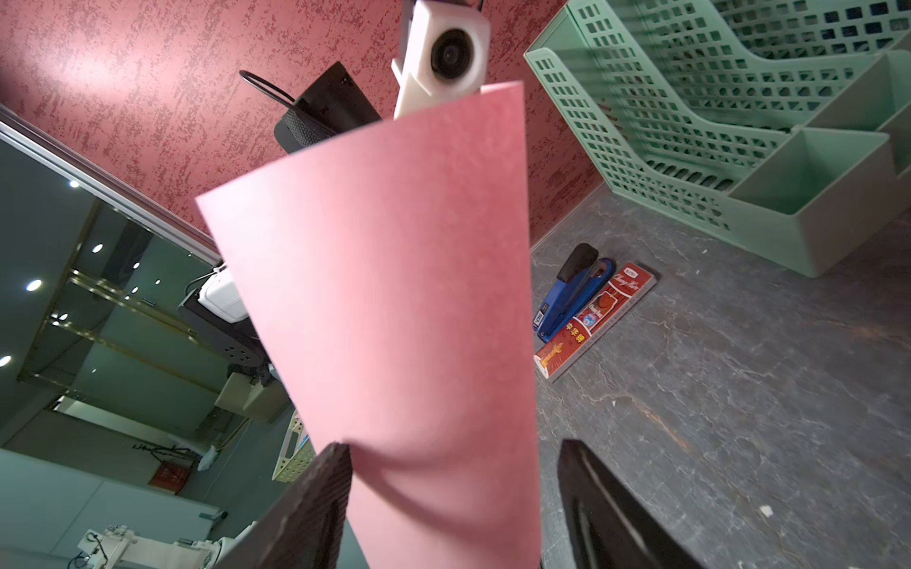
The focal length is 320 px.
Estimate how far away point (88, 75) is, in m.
0.53
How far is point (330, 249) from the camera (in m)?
0.07
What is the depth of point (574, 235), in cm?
60.1
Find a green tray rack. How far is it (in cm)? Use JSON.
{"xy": [792, 196], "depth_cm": 32.6}
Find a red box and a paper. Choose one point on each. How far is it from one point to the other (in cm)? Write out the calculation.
Red box: pixel (631, 283), depth ≈ 43.8 cm
Paper: pixel (371, 238), depth ≈ 6.6 cm
Gap across the image ≈ 26.6 cm
Depth gap = 43.8 - 6.6 = 37.2 cm
Distance = √(gap across the image² + depth gap²) = √(26.6² + 37.2²) = 45.7 cm
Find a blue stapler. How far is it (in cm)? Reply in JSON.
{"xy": [583, 275], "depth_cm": 48.1}
